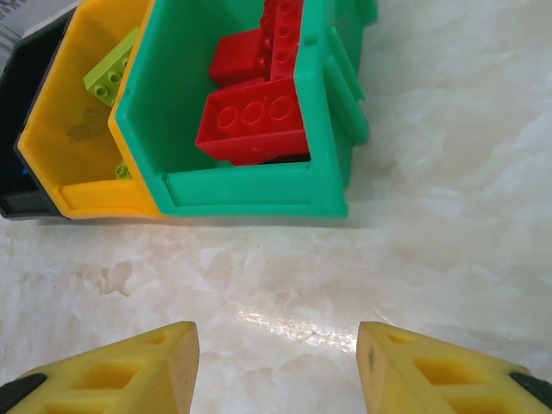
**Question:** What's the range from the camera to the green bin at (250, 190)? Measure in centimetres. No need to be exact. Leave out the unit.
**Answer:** 18

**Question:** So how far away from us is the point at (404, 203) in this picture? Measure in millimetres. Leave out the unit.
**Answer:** 173

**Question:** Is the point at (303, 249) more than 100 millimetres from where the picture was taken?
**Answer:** Yes.

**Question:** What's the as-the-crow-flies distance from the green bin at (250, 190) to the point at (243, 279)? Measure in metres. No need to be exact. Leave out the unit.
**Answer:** 0.06

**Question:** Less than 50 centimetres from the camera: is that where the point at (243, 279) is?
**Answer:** Yes.

